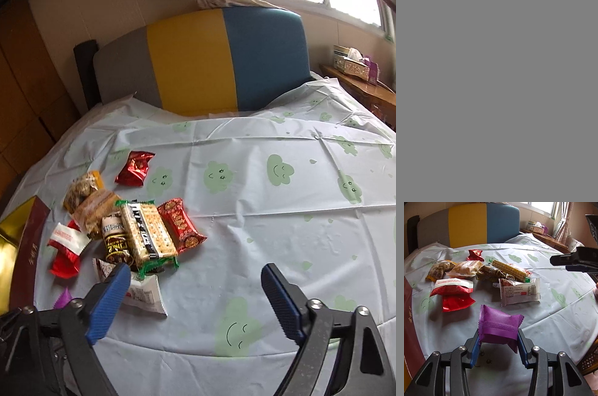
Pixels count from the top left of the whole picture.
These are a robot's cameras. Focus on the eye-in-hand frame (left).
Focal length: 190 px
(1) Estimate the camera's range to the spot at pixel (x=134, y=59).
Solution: 71.3 cm
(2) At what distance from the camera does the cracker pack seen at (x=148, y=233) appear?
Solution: 20.0 cm
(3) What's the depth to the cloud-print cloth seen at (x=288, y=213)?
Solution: 21.8 cm
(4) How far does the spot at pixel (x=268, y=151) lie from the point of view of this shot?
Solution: 29.7 cm
